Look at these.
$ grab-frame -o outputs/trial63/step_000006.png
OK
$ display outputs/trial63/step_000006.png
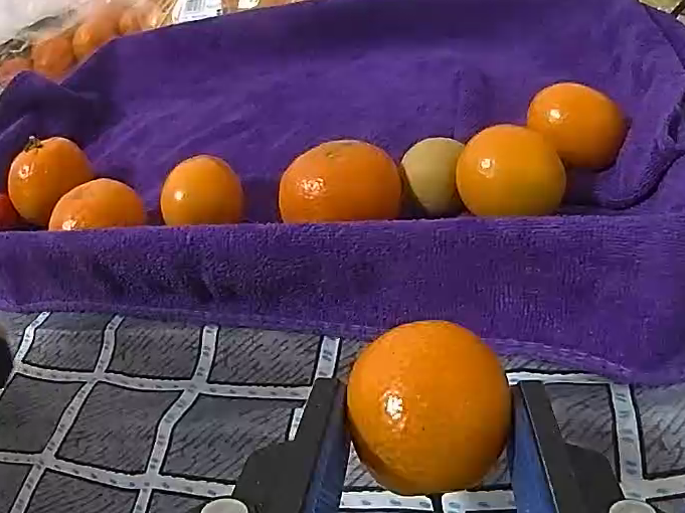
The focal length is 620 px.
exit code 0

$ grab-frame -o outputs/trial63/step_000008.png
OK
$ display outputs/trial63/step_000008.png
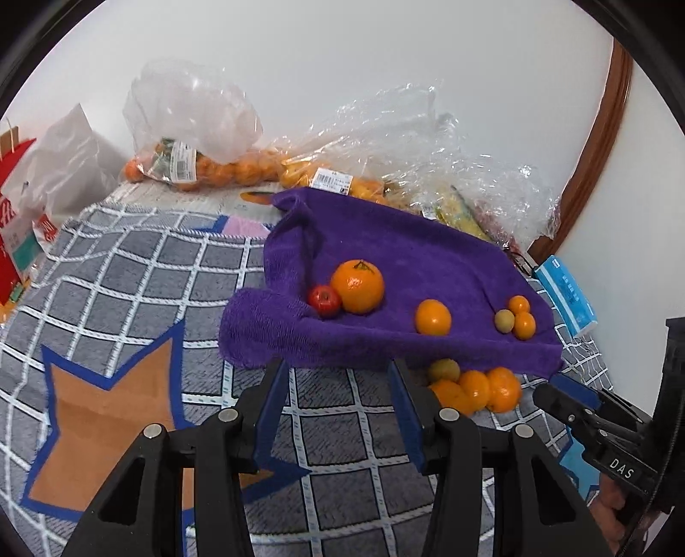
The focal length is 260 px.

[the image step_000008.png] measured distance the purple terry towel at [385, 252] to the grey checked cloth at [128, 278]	10.5 in
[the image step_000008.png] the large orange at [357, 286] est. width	1.5 in
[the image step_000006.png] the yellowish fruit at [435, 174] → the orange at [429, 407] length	4.6 in
